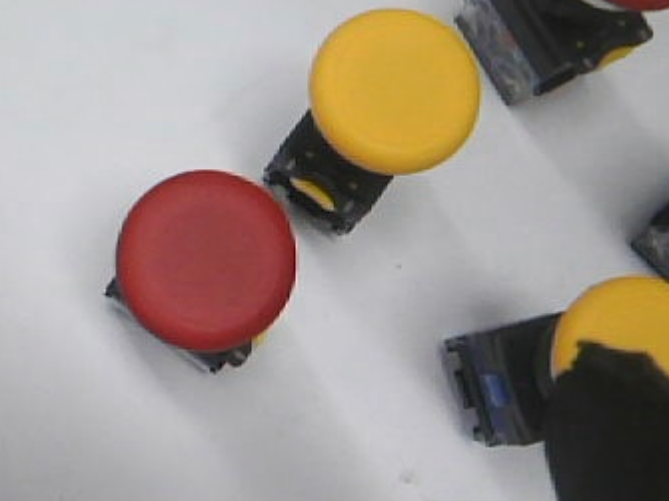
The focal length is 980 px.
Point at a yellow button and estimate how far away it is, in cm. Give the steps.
Position in the image: (394, 84)
Opposite edges: (310, 92), (478, 92)
Apparent span = 478 − 310 = 168 px
True span ≈ 3.7 cm
Depth = focal length × true span ÷ apparent span = 980 × 3.7 ÷ 168 = 21.6 cm
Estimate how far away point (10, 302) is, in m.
0.271
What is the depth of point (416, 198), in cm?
28.8
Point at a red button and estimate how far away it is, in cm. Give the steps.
Position in the image: (206, 254)
Opposite edges: (205, 170), (205, 352)
Apparent span = 352 − 170 = 182 px
True span ≈ 3.8 cm
Depth = focal length × true span ÷ apparent span = 980 × 3.8 ÷ 182 = 20.5 cm
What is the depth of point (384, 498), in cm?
26.7
